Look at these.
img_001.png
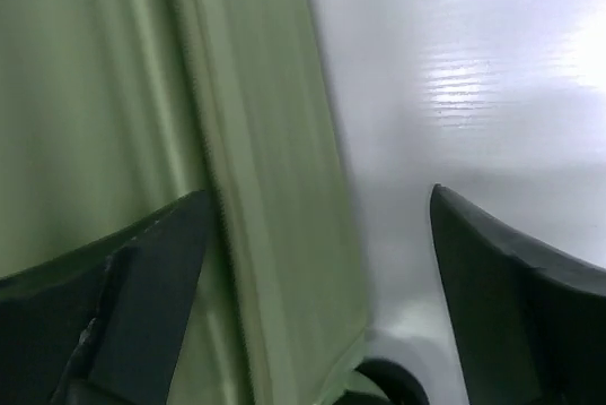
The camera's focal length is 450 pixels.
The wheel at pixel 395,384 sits 10.0in from the camera.
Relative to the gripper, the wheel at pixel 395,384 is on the right.
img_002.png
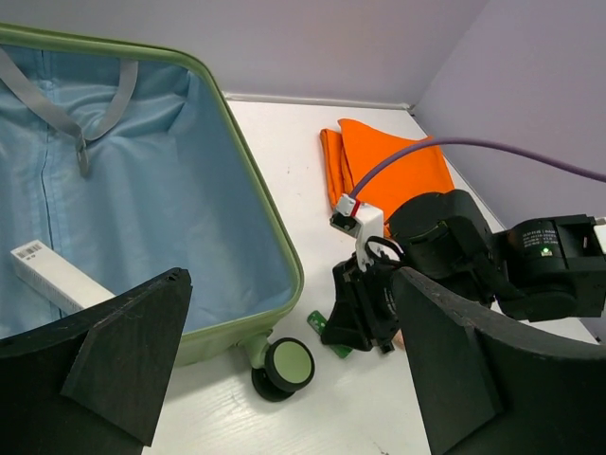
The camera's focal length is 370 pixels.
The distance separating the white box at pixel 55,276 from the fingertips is 12.3in.
